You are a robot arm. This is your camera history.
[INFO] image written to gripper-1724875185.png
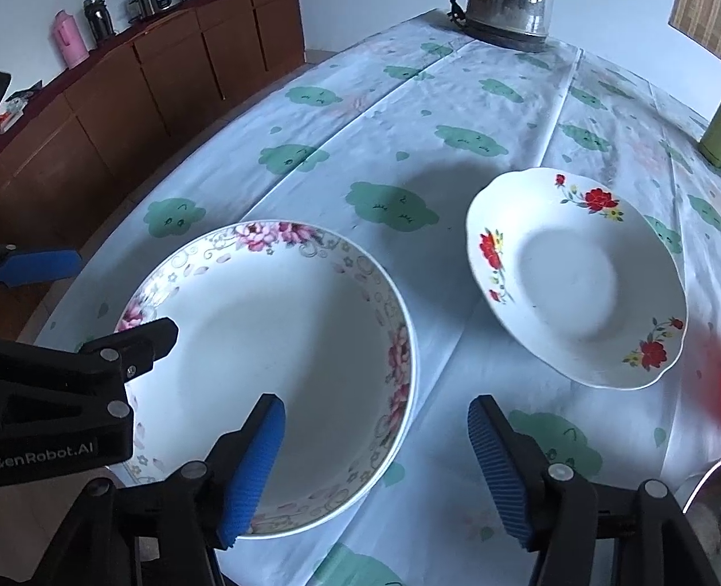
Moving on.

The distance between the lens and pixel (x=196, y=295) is 21 cm.
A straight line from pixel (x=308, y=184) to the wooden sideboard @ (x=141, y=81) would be 173 cm long.
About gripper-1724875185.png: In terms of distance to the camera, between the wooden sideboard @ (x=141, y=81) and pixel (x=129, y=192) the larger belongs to pixel (x=129, y=192).
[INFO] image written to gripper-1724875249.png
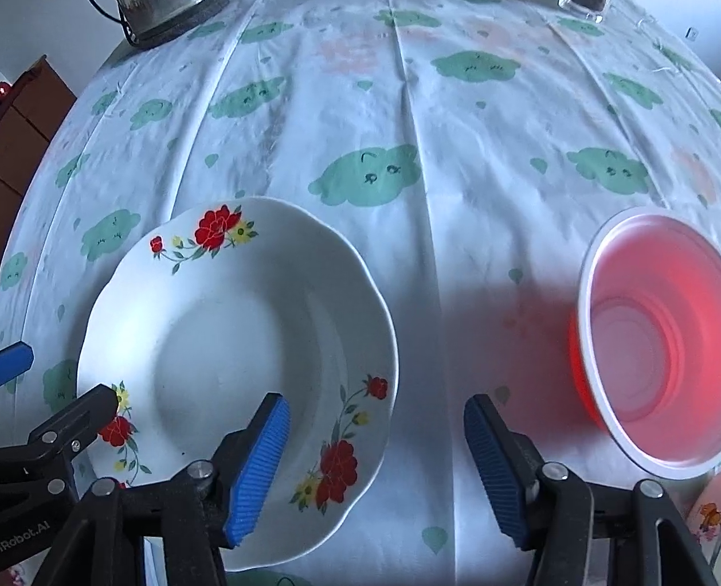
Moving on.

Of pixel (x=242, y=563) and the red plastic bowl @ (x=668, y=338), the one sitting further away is the red plastic bowl @ (x=668, y=338).
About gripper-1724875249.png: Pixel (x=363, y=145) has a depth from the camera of 21 cm.
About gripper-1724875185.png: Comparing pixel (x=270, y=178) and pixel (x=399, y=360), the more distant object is pixel (x=270, y=178).
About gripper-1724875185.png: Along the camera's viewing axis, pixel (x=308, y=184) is 28 cm out.
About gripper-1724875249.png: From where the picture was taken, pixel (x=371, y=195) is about 19 cm away.
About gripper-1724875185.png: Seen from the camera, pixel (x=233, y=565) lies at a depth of 14 cm.
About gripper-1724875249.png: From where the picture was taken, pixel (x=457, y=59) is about 23 cm away.
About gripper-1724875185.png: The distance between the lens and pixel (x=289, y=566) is 14 cm.
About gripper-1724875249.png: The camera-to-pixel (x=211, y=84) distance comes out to 27 cm.
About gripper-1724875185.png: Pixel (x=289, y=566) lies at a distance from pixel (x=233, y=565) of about 3 cm.
